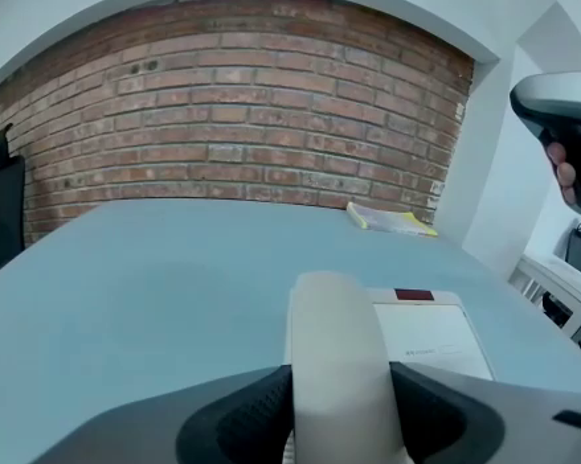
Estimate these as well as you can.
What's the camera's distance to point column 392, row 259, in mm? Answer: 367mm
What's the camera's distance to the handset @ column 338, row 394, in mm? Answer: 64mm
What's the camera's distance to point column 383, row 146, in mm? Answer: 608mm
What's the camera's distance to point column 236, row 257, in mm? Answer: 349mm
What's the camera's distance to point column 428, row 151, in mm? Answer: 600mm
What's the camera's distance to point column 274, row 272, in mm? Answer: 310mm
